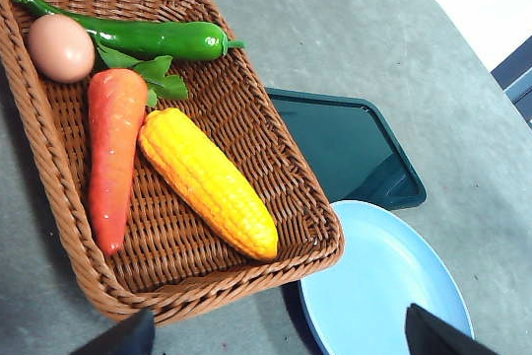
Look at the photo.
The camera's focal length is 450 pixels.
If the arm reached for the image centre instead of the orange carrot, which way would it need to shift to reach the orange carrot, right or left? -> Left
To set a cup down as far from the brown wicker basket @ 173,268 as possible, which side of the image should it go on, right or left? -> Right
